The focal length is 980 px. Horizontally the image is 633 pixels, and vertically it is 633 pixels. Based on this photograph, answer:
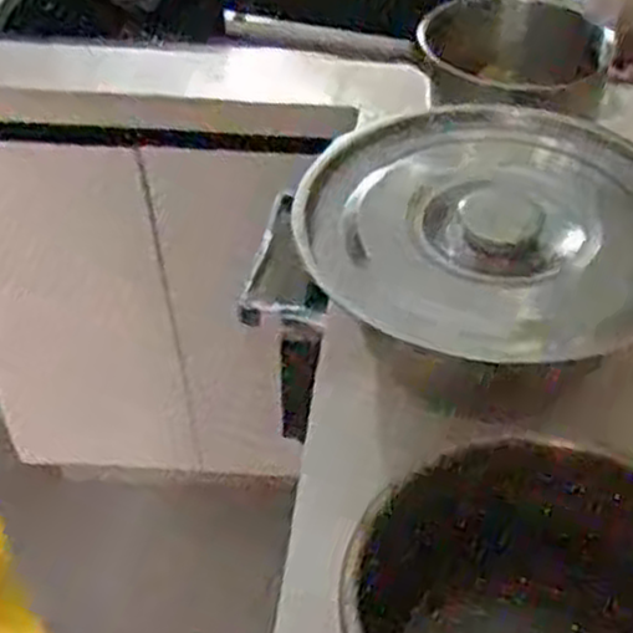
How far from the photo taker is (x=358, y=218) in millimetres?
716

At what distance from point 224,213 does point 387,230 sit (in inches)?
19.16

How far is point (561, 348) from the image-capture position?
62.9 cm

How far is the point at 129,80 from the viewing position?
121.3cm

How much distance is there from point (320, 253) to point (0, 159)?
652 mm

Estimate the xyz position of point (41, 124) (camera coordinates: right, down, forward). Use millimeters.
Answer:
(-312, -221, 1182)

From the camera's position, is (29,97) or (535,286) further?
(29,97)

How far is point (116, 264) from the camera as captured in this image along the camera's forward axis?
123.1 cm

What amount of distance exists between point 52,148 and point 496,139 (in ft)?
1.94

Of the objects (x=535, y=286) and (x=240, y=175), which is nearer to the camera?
(x=535, y=286)

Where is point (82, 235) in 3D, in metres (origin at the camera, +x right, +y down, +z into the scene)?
(-0.277, -0.098, 1.226)

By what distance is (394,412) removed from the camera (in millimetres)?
860

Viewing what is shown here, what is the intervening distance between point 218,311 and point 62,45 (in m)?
0.37

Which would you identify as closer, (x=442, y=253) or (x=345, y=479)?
(x=442, y=253)

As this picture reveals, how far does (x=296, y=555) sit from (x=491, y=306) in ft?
0.73

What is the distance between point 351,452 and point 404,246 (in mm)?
267

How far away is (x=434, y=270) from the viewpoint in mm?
700

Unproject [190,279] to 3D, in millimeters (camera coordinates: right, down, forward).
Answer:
(-148, -45, 1213)

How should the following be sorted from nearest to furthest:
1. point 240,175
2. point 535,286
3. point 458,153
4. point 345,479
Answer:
point 535,286, point 458,153, point 345,479, point 240,175

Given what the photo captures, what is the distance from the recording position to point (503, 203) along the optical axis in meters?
0.76

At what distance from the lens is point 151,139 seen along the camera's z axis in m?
1.17

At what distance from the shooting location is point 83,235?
4.020ft

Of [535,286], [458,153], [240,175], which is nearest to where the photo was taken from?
[535,286]
